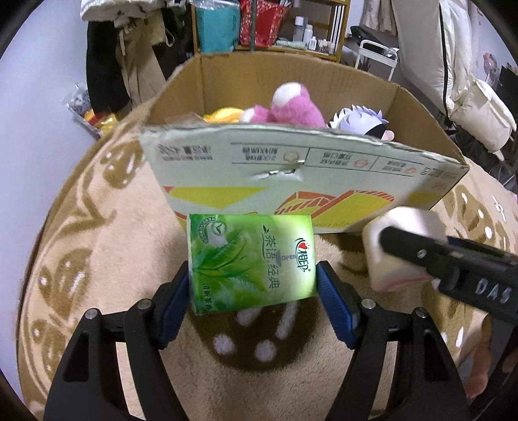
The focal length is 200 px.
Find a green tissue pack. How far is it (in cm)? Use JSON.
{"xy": [245, 260], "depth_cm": 9.9}
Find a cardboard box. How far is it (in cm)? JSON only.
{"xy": [342, 180], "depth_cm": 10.8}
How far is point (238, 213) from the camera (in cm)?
13.7
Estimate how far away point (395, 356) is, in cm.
11.3
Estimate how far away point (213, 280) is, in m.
0.09
